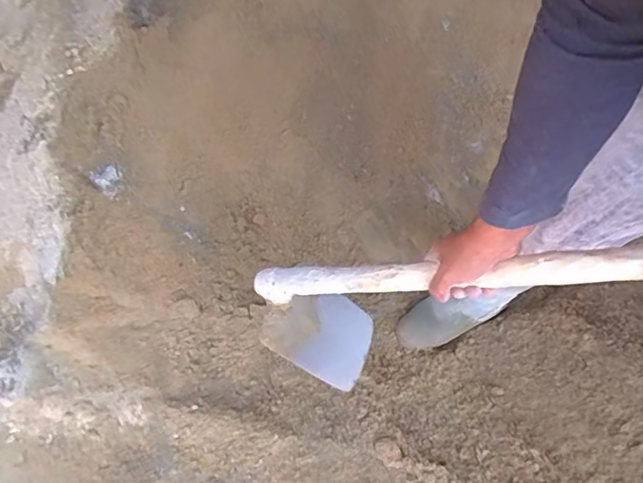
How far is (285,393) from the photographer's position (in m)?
1.08

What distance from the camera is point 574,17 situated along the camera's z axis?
38.3cm

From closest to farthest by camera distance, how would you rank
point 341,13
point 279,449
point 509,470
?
point 509,470 → point 279,449 → point 341,13

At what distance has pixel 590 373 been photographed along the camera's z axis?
3.253ft

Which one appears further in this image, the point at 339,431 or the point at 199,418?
the point at 199,418

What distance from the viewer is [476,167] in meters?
1.32

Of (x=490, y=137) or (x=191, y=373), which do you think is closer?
(x=191, y=373)

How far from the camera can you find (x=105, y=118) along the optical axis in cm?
103.4

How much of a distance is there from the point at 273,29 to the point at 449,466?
3.359 ft

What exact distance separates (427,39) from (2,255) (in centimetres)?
115.2

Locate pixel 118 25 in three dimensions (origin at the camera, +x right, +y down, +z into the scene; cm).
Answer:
(-41.0, -43.7, 105.2)

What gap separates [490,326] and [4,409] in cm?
104.4

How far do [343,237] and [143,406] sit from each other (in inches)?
22.82

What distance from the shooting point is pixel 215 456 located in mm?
1081

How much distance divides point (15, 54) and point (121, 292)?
706 mm

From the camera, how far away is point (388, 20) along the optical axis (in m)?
1.34

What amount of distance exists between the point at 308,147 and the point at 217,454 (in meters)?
0.73

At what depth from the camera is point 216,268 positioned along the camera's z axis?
3.878 ft

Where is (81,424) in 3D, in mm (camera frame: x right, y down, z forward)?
(-500, 381, 1090)

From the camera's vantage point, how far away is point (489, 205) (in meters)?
0.52

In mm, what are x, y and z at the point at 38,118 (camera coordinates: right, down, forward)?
(-555, -242, 1027)

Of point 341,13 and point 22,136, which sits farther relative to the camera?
point 341,13

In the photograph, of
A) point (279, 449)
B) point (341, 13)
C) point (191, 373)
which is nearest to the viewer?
point (279, 449)
